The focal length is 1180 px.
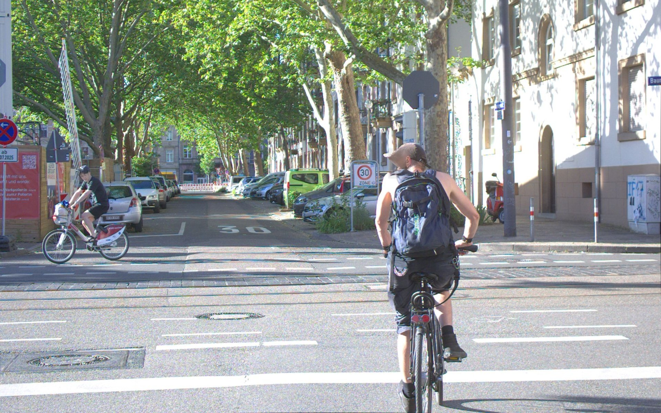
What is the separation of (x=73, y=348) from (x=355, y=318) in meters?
3.29

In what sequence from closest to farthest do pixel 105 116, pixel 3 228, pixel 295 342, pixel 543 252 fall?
pixel 295 342, pixel 543 252, pixel 3 228, pixel 105 116

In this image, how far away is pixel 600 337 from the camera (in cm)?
1164

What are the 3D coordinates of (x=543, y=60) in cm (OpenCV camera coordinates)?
(676, -444, 3704)

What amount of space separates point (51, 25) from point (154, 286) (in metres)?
58.6

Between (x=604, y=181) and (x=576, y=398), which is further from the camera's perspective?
(x=604, y=181)

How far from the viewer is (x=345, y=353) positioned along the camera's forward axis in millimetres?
10563

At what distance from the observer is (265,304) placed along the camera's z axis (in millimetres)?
15141

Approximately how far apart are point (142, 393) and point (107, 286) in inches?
375

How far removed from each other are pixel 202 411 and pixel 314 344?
128 inches

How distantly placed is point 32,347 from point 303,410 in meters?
4.10

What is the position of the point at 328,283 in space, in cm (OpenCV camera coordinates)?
(0, 126, 1845)

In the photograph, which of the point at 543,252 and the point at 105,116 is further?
the point at 105,116

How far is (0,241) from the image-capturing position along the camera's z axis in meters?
26.4

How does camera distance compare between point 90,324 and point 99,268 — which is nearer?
point 90,324

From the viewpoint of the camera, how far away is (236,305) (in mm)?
15100

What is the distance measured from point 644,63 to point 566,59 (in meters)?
6.31

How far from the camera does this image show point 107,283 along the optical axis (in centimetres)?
1880

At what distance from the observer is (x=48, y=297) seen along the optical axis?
1626 centimetres

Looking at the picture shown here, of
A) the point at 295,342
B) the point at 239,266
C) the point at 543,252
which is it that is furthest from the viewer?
the point at 543,252

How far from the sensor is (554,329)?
40.4 ft

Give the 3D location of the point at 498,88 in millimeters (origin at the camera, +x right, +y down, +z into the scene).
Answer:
(6172, -4104, 42815)

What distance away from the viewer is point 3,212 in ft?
99.8
